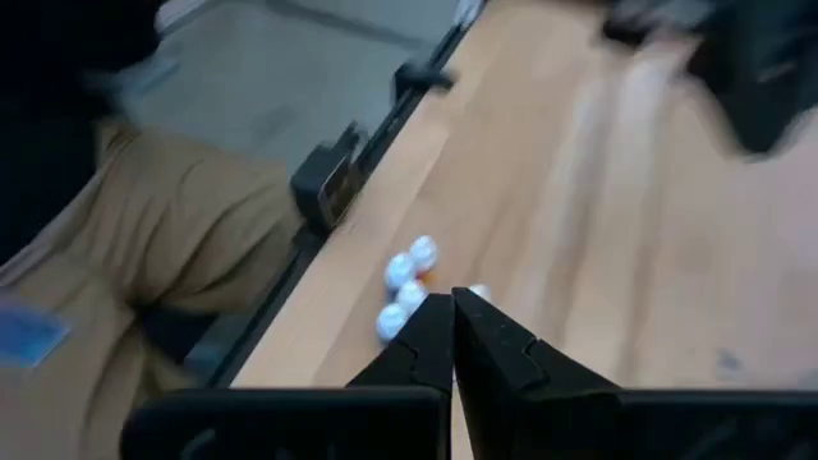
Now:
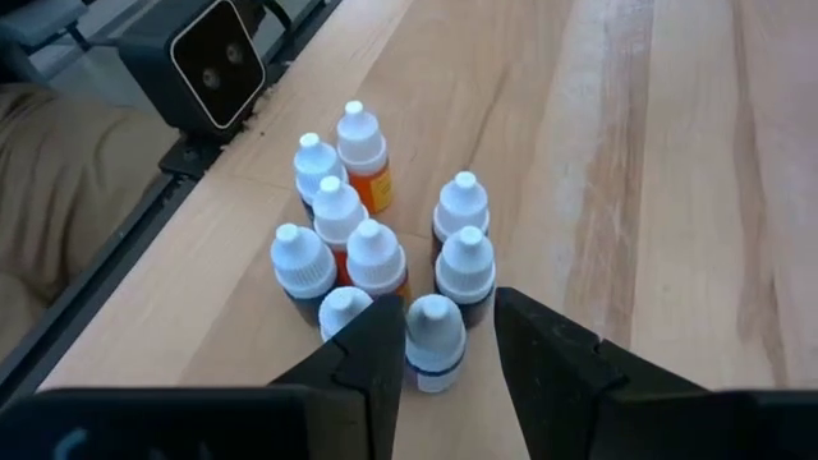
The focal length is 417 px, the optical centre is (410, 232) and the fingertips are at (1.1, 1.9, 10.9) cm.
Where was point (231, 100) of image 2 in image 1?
[340, 208]
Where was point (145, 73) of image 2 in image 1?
[304, 197]
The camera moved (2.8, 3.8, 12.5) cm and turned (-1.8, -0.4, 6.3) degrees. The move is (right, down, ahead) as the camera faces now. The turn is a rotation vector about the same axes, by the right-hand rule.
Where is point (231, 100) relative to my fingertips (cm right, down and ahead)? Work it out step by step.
In image 1: (340, 208)
Lens distortion: small
Without the rotation = (340, 208) rotated by (1.8, 0.4, -6.3) degrees = (340, 203)
Shift in x = 340 - 231 = 109 px
Pixels from centre = 340 - 410 = -70 px
Depth = (focal length × move right - pixels from centre × move ahead) / shift = (417 × 2.8 - (-70) × 12.5) / 109 = (1167.6 - (-875)) / 109 = 2042.6 / 109 = 18.7 cm
Right of the camera = (x - centre x) × depth / focal length = (231 - 410) × 18.7 / 417 = -8.0 cm
Down from the camera = (y - centre y) × depth / focal length = (100 - 232) × 18.7 / 417 = -5.9 cm
From the fingertips = (right, down, depth) - fingertips = (-8.0, -5.9, 18.7) - (1.1, 1.9, 10.9) = (-9.1, -7.8, 7.8) cm
Would closing now pinch that exact spot? no
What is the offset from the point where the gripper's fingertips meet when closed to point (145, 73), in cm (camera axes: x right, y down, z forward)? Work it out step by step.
In image 1: (304, 197)
Lens distortion: small
Without the rotation = (304, 197) rotated by (1.8, 0.4, -6.3) degrees = (303, 196)
Shift in x = 303 - 145 = 158 px
Pixels from centre = 303 - 410 = -107 px
Depth = (focal length × move right - pixels from centre × move ahead) / shift = (417 × 2.8 - (-107) × 12.5) / 158 = (1167.6 - (-1337.5)) / 158 = 2505.1 / 158 = 15.9 cm
Right of the camera ≈ -10.3 cm
Down from the camera ≈ -6.2 cm
From the fingertips = (right, down, depth) - fingertips = (-10.3, -6.2, 15.9) - (1.1, 1.9, 10.9) = (-11.4, -8.1, 5.0) cm
Would closing now pinch that exact spot? no
